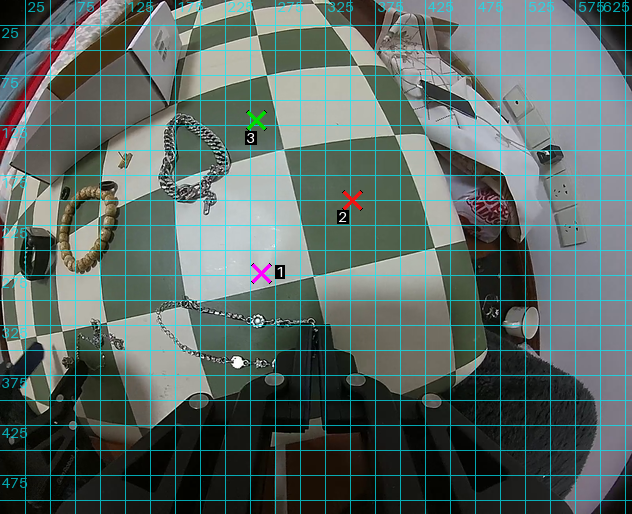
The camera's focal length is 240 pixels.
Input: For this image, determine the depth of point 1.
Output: 12.8 cm
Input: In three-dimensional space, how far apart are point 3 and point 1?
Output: 10.2 cm
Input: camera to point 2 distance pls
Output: 13.3 cm
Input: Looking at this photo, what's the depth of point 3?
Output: 13.7 cm
